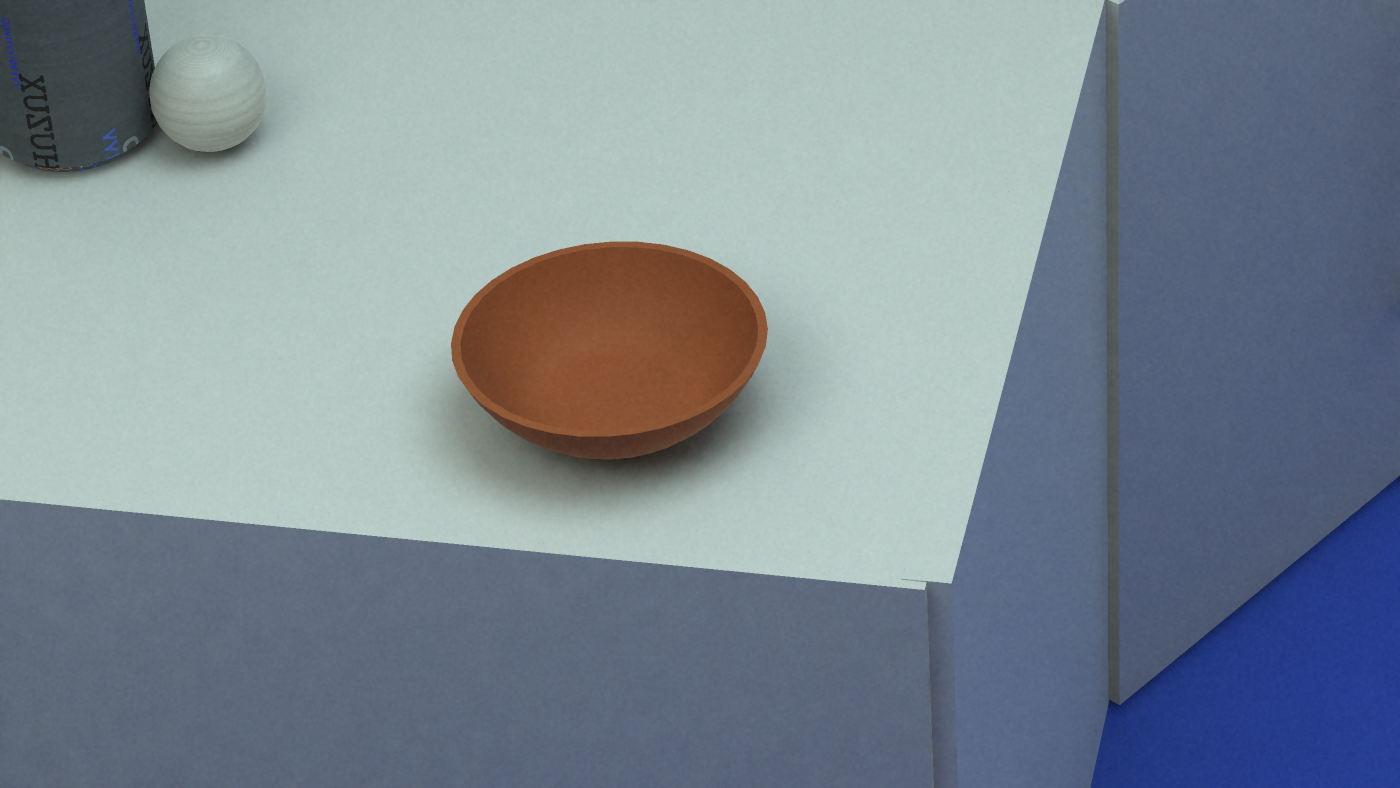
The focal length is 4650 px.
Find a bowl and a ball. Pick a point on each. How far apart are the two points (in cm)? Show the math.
Bowl: pixel (610, 347), depth ≈ 148.0 cm
Ball: pixel (208, 93), depth ≈ 155.7 cm
Gap in the image plane ≈ 16.1 cm
Depth gap = 155.7 - 148.0 = 7.7 cm
Total distance = √(gap in the image plane² + depth gap²) = √(16.1² + 7.7²) = 17.8 cm
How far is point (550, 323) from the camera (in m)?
1.479
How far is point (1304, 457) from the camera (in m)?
1.862
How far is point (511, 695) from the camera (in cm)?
145.0
